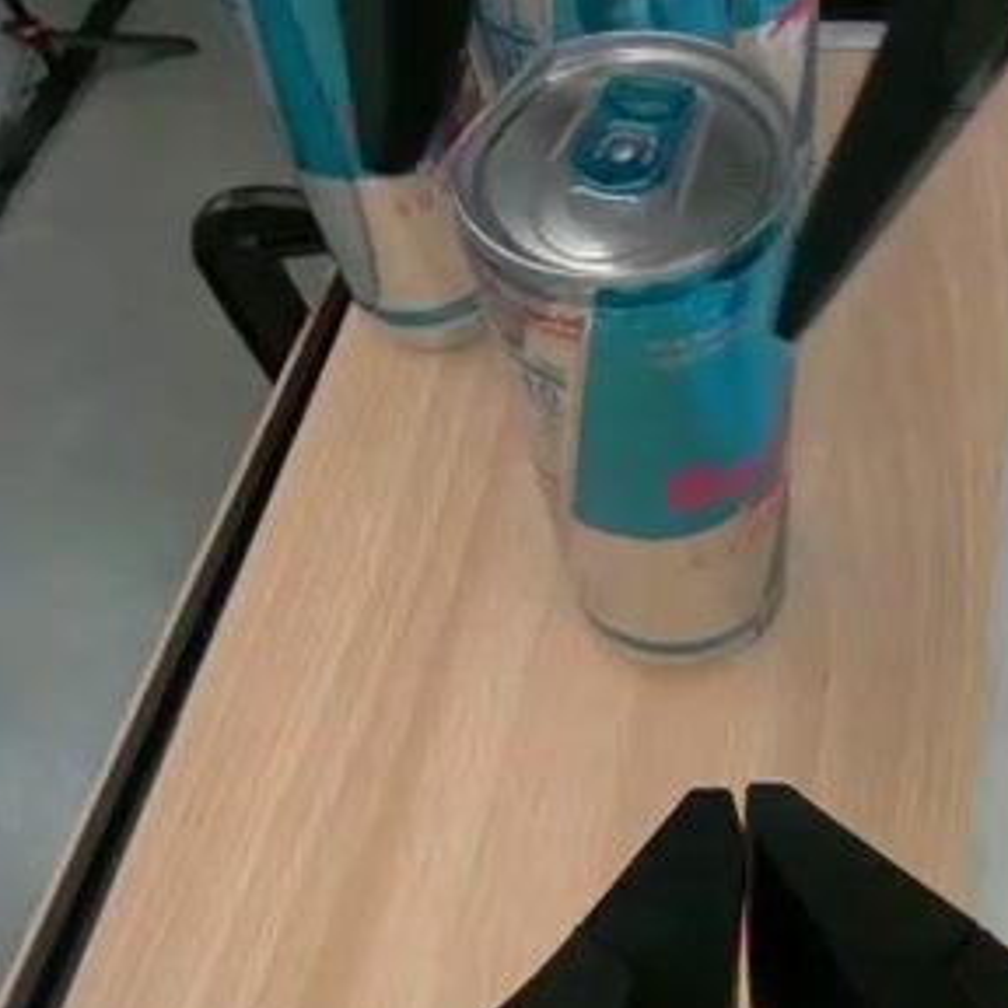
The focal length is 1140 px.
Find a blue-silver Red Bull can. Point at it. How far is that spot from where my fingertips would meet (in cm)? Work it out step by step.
Where the fingertips would meet: at (727, 832), depth: about 11.0 cm
Blue-silver Red Bull can: at (624, 173), depth: about 16.7 cm
Forward = object depth - fingertip depth = 16.7 - 11.0 = 5.7 cm
Right of the fingertips: about -1.0 cm
Down from the fingertips: about -8.7 cm
Total distance = sqrt(forward^2 + right^2 + down^2) = sqrt(5.7^2 + (-1.0)^2 + (-8.7)^2) = 10.4 cm
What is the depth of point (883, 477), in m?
0.288
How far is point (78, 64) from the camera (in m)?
1.889
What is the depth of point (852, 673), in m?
0.265
